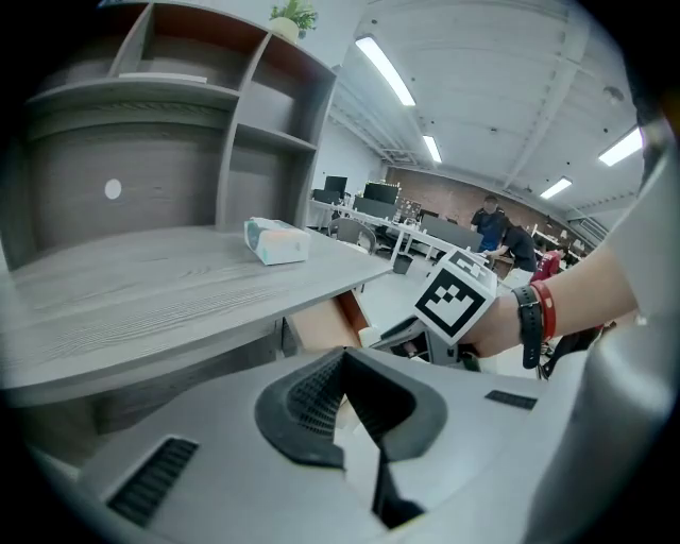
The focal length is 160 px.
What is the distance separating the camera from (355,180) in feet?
13.762

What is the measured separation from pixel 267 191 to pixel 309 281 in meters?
0.422

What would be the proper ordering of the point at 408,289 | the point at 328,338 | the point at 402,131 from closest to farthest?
the point at 328,338 < the point at 408,289 < the point at 402,131

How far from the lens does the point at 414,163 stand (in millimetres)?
4079

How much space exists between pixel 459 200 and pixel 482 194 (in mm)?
698

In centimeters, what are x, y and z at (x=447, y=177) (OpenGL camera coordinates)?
(311.7, 266.0, -378.7)

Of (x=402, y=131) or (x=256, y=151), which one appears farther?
(x=402, y=131)

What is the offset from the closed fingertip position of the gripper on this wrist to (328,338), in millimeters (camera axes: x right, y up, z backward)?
(-34, -97, -219)

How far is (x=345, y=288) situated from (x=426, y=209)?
17.046 feet

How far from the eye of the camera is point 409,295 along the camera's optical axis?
202.5 cm

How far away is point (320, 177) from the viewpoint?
3446mm

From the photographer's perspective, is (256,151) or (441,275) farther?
(256,151)

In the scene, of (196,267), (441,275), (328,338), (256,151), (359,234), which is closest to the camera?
(441,275)

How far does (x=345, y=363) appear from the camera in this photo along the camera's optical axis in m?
0.097

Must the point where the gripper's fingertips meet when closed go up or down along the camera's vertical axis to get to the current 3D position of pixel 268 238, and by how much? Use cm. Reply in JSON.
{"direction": "up", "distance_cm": 10.0}

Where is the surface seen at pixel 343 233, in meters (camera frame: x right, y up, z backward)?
(0.032, 0.403, -1.769)

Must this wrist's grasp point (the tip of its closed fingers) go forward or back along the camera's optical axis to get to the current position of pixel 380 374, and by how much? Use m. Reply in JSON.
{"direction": "back", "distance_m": 0.038}

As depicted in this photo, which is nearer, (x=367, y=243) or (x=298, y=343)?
(x=298, y=343)

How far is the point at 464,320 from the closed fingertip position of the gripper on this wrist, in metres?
0.109

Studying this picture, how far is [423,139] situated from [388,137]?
807mm

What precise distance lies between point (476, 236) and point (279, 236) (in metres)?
2.213

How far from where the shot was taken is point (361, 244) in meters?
1.902

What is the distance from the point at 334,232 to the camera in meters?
1.725

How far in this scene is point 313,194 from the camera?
3305 mm

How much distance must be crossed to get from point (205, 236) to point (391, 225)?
2300 millimetres

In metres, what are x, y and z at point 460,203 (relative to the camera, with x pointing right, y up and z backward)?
(3.409, 1.871, -3.752)

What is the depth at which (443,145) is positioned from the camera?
8.950 ft
